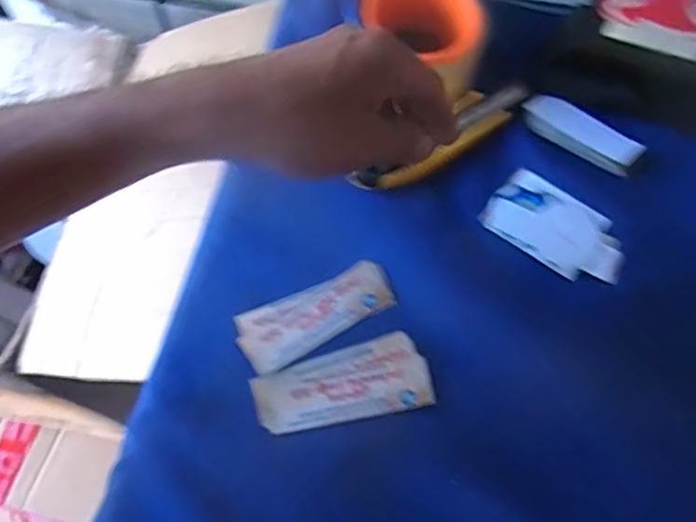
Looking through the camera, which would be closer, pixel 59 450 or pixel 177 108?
pixel 177 108

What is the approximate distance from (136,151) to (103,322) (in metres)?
0.263

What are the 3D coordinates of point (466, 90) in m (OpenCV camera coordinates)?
(0.087, -0.126, 0.467)

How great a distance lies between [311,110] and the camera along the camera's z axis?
0.288 m

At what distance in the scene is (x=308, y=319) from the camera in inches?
16.34

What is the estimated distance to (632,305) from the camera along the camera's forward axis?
41.5cm

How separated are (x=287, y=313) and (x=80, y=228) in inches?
9.64

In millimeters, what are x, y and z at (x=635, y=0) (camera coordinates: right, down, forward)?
(191, -173, 420)

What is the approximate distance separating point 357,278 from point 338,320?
0.032m

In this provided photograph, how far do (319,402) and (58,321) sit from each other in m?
0.263

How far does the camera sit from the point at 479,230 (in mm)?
442

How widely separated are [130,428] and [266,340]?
0.098m

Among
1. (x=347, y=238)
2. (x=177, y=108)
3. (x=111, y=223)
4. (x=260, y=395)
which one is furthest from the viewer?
(x=111, y=223)

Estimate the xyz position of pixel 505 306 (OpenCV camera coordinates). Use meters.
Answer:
(0.106, 0.030, 0.426)

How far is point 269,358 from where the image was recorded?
40.3 cm

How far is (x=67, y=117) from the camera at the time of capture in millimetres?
277

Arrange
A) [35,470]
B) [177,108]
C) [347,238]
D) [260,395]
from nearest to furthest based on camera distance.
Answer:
[177,108] → [260,395] → [347,238] → [35,470]

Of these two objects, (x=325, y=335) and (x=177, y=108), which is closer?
(x=177, y=108)

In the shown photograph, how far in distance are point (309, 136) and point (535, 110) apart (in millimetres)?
237

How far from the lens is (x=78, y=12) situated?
0.742m

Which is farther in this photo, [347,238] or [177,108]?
[347,238]

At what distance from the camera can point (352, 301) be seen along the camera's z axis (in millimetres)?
421

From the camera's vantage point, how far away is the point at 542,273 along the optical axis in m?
0.426
